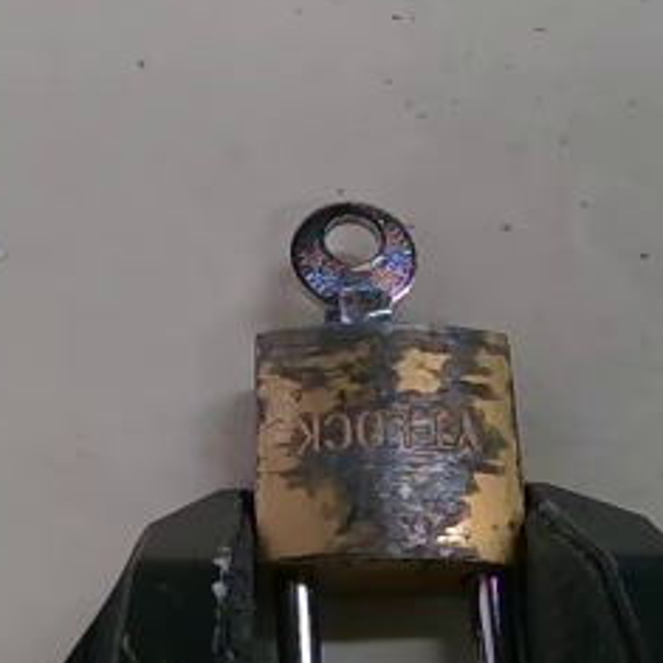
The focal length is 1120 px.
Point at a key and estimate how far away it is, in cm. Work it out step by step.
Pixel: (351, 263)
Endpoints: (292, 262), (416, 262)
Size in pixels = 416 - 292 = 124 px
Physical size ~ 1.3 cm
Distance = focal length * physical size / size in pixels = 1120 * 1.3 / 124 = 11.7 cm
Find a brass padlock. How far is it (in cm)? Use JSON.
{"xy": [387, 447], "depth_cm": 10.1}
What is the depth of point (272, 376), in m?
0.107
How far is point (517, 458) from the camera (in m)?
0.103
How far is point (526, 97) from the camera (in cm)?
12.8
